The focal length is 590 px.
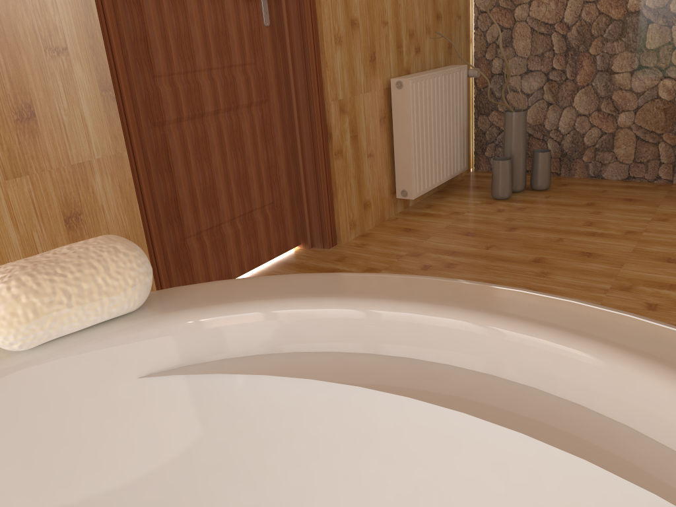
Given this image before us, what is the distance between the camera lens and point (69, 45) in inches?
61.3

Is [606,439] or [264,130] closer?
[606,439]

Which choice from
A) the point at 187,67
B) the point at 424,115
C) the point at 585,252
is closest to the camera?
the point at 187,67

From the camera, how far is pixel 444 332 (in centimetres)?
54

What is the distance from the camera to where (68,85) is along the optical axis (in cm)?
157

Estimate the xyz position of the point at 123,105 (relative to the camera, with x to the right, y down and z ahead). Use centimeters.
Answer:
(-64, -44, 174)

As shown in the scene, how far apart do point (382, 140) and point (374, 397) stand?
2.43m

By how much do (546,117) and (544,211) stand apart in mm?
799

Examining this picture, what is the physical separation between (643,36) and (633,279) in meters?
1.60

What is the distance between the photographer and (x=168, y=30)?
199cm

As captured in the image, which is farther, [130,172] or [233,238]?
[233,238]

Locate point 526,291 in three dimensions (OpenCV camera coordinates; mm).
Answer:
(180, 36, 561)

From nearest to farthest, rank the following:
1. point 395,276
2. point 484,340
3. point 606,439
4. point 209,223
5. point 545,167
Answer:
point 606,439 → point 484,340 → point 395,276 → point 209,223 → point 545,167

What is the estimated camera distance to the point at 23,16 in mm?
1453

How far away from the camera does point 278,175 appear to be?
2.54 meters

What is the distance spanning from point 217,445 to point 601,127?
326 cm

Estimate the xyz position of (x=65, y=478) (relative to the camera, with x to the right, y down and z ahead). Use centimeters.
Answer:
(-26, 22, 56)

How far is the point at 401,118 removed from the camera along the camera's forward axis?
2.88 m

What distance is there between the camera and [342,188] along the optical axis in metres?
2.68

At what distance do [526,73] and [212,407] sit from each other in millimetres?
3324

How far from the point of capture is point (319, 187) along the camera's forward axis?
8.57 ft

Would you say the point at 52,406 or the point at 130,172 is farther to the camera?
the point at 130,172

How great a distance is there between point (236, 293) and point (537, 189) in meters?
2.98
